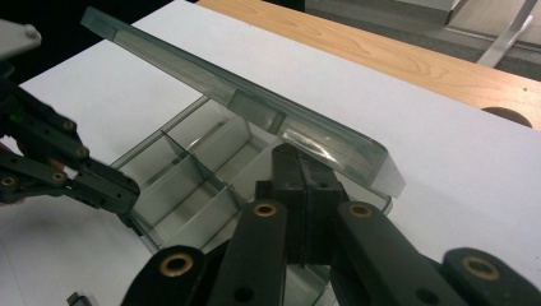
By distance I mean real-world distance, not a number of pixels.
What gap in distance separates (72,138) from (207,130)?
0.12 m

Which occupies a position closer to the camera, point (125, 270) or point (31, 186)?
point (31, 186)

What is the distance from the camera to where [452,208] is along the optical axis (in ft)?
0.71

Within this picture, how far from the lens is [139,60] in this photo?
41.1cm

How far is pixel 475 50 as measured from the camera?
4.183 feet

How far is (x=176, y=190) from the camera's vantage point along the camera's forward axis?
0.24 m

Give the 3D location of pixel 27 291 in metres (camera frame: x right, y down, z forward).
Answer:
(-0.196, 0.113, 0.223)

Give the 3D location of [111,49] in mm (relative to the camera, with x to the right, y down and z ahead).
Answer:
(-254, -166, 442)

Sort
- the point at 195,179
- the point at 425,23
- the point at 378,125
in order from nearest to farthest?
the point at 195,179, the point at 378,125, the point at 425,23

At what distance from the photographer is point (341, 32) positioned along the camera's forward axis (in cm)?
42.2

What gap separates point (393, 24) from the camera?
4.855 feet

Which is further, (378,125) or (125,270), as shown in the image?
(378,125)

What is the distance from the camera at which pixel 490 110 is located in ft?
0.96

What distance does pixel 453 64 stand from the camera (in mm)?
344

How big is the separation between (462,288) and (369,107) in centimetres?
26.1

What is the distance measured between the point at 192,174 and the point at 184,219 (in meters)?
0.04

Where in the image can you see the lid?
(255, 101)

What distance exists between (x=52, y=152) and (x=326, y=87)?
263 millimetres
